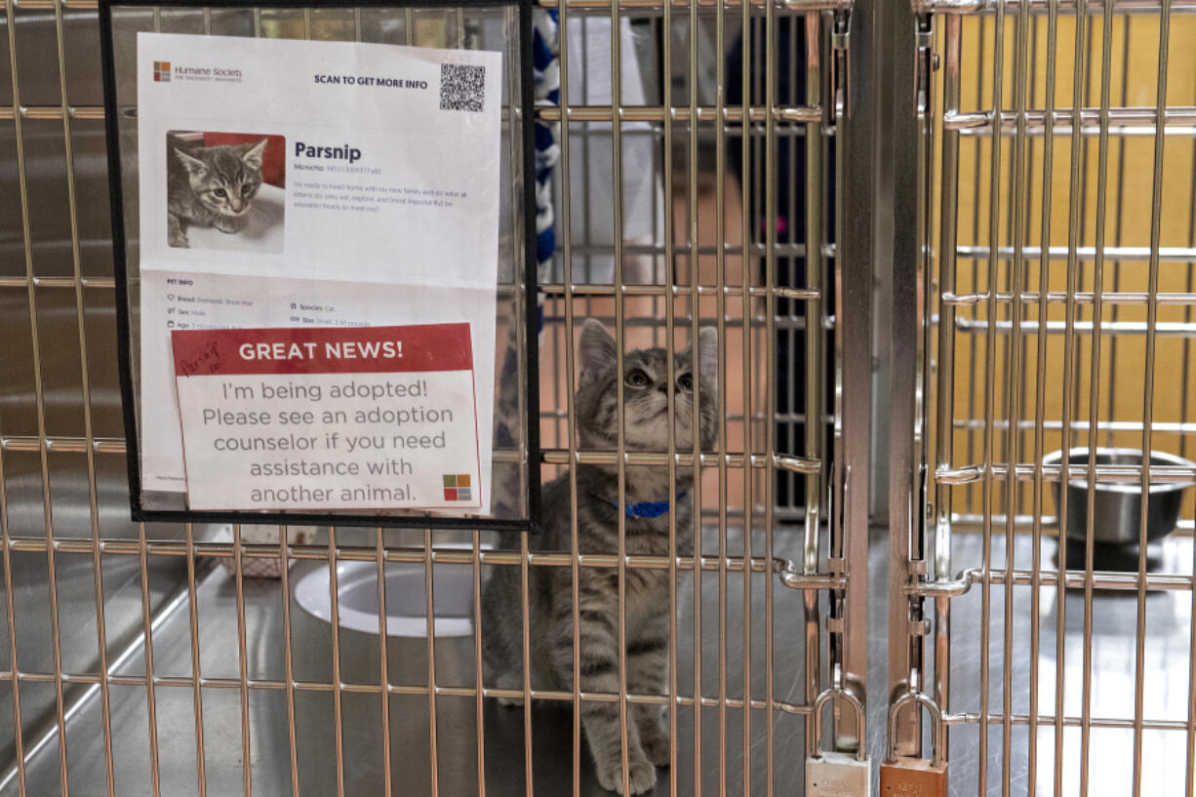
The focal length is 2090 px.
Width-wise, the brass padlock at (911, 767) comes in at 3 cm.
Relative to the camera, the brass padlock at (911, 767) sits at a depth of 122 cm.
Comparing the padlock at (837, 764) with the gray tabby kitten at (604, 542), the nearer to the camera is the padlock.
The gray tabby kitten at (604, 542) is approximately 14 cm in width.
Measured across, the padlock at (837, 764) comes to 3 cm.
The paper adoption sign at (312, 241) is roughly 20 cm across.
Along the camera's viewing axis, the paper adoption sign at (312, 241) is 116 cm out.
